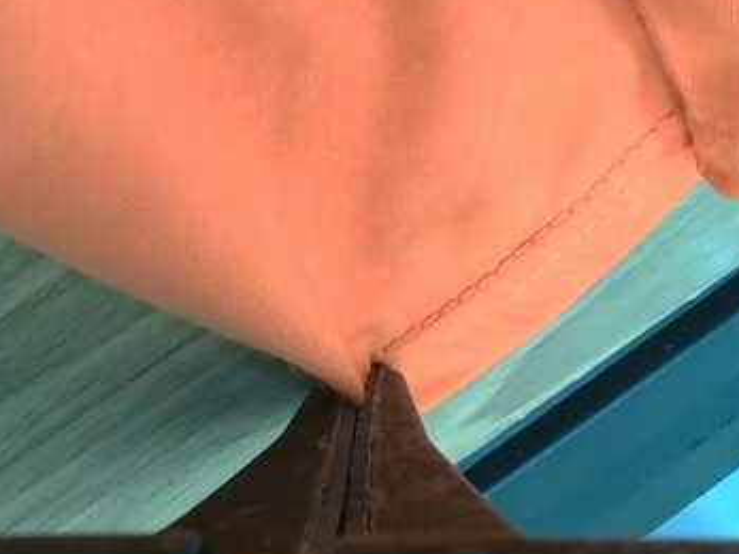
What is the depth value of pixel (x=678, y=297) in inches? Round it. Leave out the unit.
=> 8
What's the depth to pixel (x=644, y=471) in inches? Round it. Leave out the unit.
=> 11
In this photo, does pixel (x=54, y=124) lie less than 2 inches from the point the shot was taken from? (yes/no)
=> No
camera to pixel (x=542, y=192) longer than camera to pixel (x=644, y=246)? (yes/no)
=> No
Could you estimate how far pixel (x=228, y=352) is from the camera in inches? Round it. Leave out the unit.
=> 5
